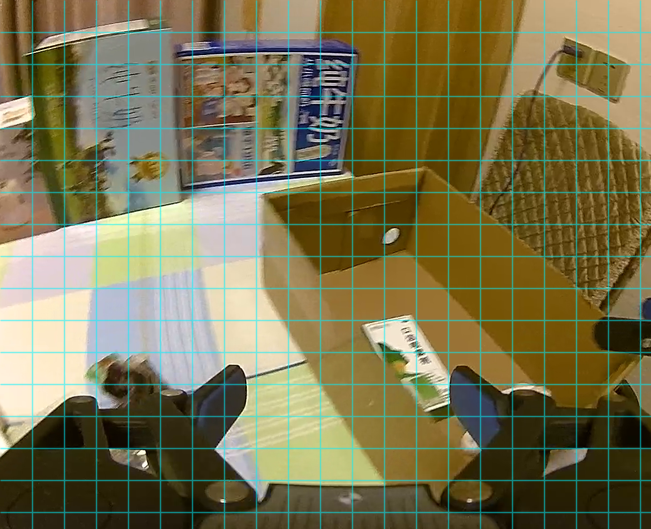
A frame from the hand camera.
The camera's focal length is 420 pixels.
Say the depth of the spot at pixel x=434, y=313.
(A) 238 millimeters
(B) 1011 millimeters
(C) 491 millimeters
(C)
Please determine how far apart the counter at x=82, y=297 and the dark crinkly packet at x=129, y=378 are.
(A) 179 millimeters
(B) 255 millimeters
(A)
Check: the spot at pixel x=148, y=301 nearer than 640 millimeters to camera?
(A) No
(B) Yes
(B)
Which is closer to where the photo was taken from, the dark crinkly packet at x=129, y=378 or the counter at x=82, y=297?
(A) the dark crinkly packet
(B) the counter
(A)
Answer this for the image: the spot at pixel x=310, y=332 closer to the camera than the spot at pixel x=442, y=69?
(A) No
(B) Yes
(B)
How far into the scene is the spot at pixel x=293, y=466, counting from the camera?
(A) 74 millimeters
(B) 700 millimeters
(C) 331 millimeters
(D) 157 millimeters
(C)
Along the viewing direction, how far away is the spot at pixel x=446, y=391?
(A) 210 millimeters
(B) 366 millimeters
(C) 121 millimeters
(B)
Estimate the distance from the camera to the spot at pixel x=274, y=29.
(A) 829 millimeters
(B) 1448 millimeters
(A)
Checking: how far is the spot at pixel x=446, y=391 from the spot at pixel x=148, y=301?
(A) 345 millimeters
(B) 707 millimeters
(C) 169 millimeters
(A)
